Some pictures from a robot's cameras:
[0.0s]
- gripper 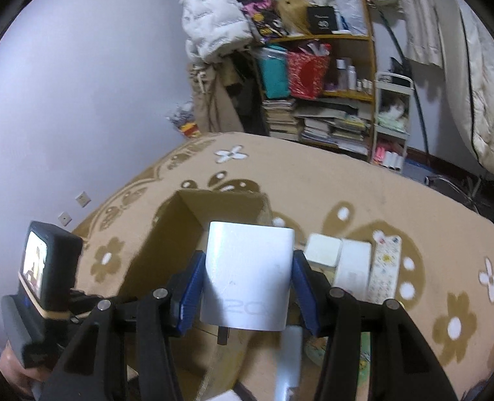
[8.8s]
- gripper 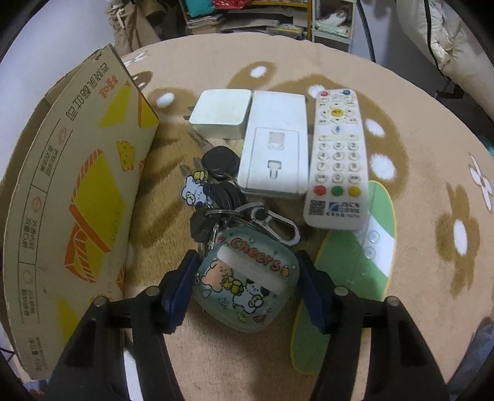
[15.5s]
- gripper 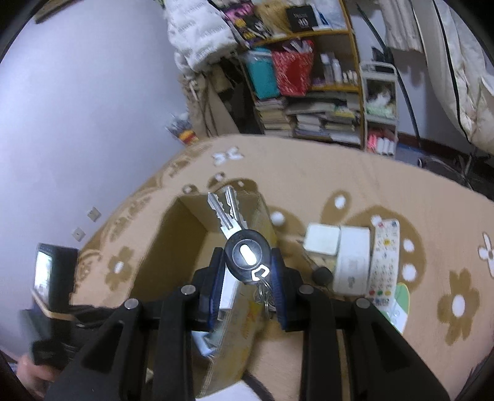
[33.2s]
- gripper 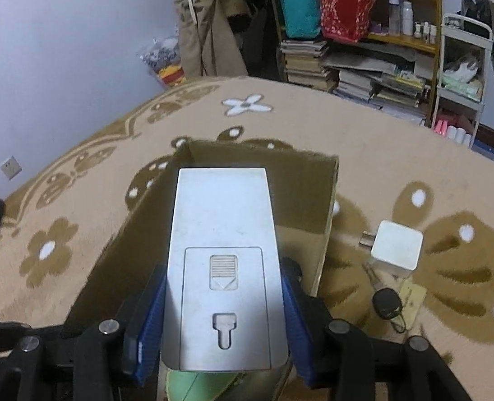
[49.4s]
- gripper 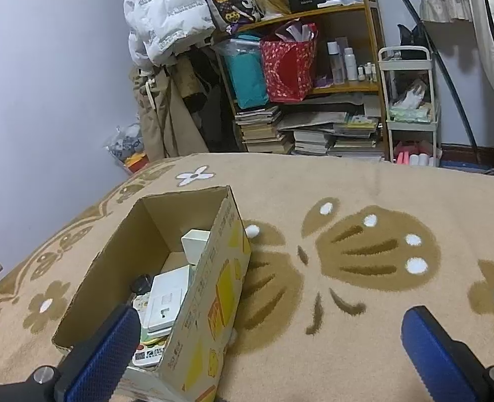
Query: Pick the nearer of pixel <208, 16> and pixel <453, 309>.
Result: pixel <453, 309>
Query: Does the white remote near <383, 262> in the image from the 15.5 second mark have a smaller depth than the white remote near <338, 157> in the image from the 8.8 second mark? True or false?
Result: false
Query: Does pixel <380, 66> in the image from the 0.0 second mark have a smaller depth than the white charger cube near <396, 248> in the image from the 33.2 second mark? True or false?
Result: false
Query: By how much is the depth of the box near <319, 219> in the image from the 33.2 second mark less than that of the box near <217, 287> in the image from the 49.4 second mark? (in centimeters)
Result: 4.3 cm
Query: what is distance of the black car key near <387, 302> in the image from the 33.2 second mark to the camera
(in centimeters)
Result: approximately 21.9 cm
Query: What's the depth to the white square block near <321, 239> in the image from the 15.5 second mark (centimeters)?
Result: approximately 26.0 cm
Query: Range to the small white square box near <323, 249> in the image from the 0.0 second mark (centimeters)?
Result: approximately 26.6 cm
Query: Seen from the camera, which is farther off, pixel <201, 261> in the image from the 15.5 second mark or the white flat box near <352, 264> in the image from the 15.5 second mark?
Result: pixel <201, 261> in the image from the 15.5 second mark
